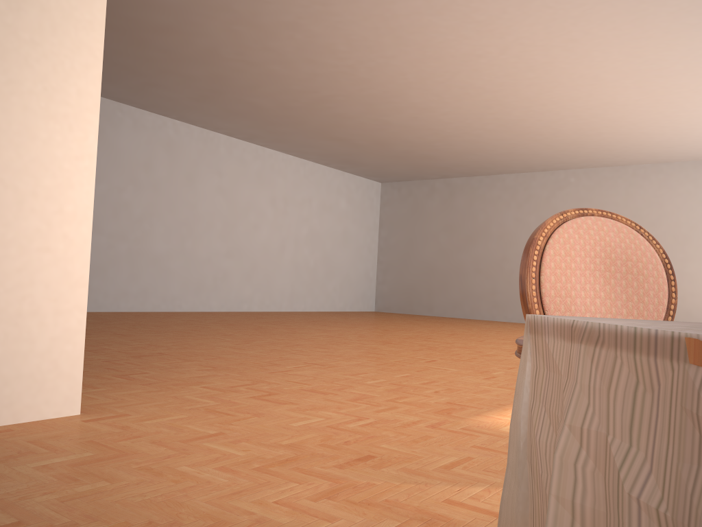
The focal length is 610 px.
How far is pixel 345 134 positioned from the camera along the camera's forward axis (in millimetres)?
13125

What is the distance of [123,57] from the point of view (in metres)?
9.20

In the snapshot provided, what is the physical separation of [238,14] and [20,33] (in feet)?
17.1

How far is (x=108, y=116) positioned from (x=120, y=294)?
133 inches

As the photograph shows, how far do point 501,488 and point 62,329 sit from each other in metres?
2.15

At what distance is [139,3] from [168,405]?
19.2 ft

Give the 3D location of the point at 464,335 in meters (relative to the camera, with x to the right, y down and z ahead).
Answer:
(1.89, 1.08, 10.11)

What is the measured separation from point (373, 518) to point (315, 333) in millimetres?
7192

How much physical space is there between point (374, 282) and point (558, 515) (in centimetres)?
1807

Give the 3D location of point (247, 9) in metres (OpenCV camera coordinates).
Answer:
(-1.25, -3.17, 7.39)

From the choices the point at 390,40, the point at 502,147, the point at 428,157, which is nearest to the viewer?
the point at 390,40

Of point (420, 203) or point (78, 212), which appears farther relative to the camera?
point (420, 203)

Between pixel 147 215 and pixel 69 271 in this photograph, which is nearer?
pixel 69 271

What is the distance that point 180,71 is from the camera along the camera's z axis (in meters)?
9.68

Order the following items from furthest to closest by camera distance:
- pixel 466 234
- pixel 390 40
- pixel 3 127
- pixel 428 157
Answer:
pixel 466 234 → pixel 428 157 → pixel 390 40 → pixel 3 127

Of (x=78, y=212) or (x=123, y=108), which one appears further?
(x=123, y=108)

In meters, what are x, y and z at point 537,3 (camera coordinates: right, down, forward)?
(2.10, -3.01, 6.83)

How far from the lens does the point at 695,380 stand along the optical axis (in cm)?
55

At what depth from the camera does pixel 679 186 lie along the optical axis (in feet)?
46.0

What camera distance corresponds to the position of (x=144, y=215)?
478 inches

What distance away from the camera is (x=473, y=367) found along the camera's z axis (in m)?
5.83

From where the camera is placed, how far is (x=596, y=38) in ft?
25.2

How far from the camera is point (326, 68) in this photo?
925 cm
